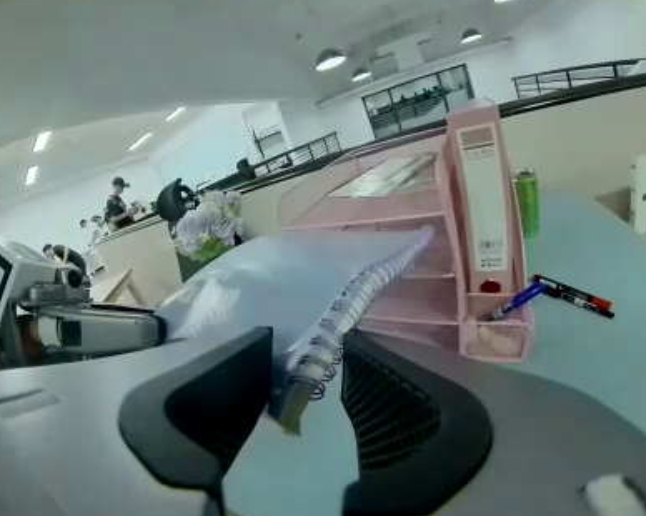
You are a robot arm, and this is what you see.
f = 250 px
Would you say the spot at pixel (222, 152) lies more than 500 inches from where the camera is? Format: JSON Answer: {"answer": false}
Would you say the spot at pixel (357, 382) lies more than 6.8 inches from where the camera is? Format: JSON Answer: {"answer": false}
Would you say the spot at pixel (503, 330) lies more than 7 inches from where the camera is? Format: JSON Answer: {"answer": true}
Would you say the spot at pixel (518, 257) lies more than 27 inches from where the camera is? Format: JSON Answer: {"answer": false}
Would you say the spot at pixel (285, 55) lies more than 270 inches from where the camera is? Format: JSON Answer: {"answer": false}
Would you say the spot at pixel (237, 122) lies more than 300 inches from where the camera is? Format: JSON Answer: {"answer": false}
